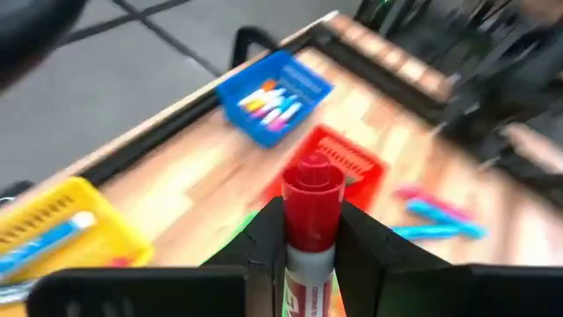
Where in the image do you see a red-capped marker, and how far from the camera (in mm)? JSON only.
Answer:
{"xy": [310, 187], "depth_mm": 78}

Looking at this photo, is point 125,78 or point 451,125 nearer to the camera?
point 451,125

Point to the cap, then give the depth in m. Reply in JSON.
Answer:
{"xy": [309, 237], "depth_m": 0.084}

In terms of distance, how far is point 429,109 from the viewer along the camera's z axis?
1.815ft

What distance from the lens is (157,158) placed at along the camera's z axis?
371 millimetres

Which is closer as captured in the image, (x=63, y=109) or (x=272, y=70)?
(x=272, y=70)

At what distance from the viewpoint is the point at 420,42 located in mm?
2144

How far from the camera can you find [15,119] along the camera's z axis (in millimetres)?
1258

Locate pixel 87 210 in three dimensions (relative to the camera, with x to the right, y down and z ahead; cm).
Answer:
(-20.2, 5.1, 29.1)

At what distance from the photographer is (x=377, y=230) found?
0.076 meters

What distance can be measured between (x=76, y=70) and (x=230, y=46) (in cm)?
90.7

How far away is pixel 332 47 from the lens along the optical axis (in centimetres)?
59.6

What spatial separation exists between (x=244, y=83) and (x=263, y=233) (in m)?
0.393

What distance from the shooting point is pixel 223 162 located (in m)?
0.392

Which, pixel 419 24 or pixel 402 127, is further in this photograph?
pixel 419 24

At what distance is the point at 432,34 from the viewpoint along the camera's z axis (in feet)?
7.399

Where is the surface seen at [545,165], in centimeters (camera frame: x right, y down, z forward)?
(48.8, 0.7, 52.3)

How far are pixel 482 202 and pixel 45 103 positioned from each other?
1.736m

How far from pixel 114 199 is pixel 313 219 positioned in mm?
322
